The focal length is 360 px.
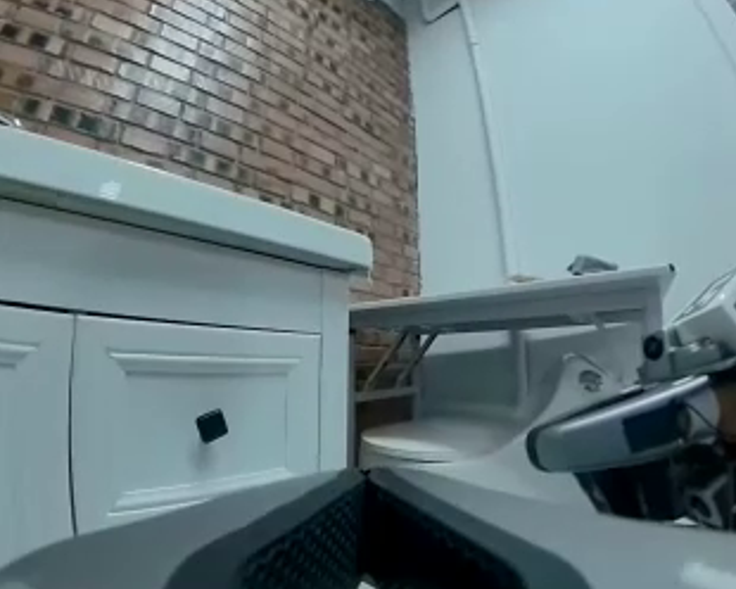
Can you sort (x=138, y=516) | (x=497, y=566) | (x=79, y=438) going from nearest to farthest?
(x=497, y=566) < (x=79, y=438) < (x=138, y=516)

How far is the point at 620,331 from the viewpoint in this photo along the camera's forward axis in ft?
2.291

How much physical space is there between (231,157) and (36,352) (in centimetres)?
77.9

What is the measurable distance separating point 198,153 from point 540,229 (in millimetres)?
1086

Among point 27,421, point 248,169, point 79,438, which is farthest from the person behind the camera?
point 248,169

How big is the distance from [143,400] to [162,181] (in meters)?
0.217

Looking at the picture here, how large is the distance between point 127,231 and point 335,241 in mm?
254

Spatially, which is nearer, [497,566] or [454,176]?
[497,566]

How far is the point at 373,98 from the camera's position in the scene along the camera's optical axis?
4.466 feet

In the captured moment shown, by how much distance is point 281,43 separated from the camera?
1.042 metres

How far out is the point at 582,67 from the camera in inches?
42.56

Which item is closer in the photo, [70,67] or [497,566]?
[497,566]

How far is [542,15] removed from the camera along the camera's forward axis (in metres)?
1.184

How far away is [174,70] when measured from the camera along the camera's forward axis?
777 mm

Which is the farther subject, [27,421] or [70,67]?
[70,67]

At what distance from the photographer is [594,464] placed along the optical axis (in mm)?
160

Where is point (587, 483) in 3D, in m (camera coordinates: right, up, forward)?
(0.138, -0.118, 0.193)

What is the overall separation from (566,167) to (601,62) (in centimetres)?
44.0

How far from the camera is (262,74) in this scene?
38.55 inches

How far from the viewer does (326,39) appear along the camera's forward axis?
1.200 metres

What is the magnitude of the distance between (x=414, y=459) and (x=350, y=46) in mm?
1505

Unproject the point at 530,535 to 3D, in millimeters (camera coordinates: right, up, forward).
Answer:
(35, -51, 65)

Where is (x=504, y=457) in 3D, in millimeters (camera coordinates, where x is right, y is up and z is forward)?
(255, -302, 619)
